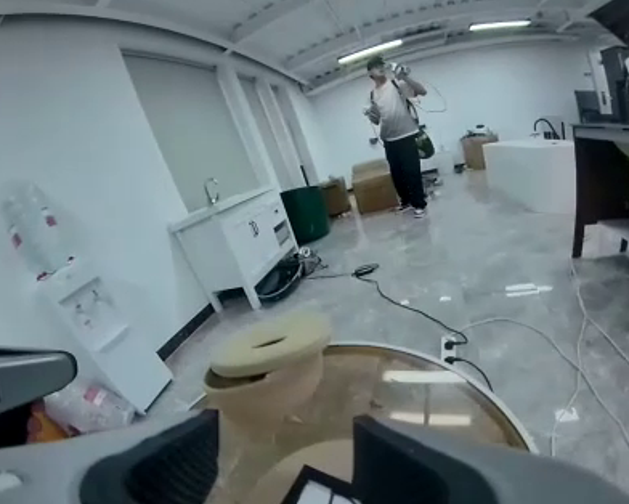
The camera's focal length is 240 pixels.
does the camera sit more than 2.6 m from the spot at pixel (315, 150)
yes
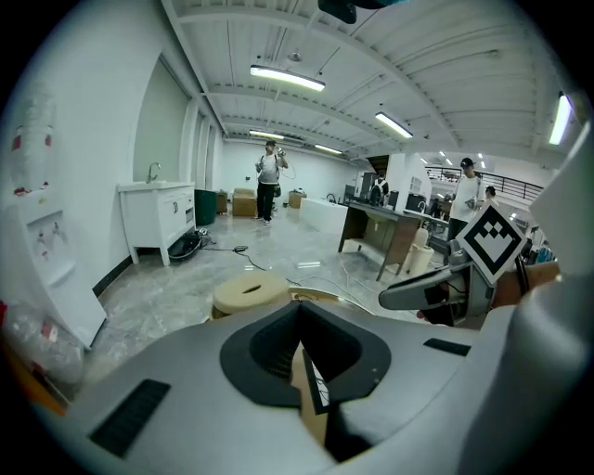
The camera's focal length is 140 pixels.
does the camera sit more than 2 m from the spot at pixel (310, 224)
yes
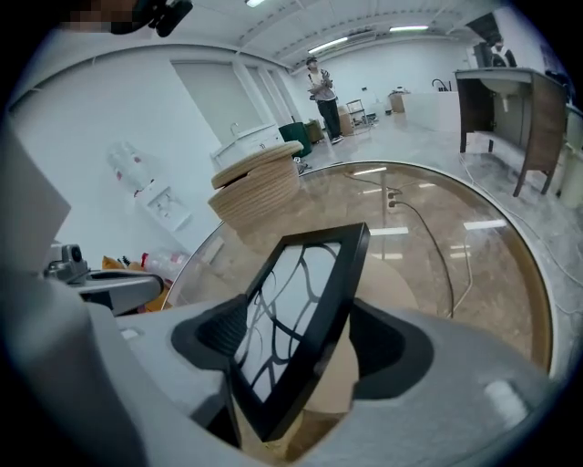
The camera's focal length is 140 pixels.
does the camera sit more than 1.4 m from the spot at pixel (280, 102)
yes
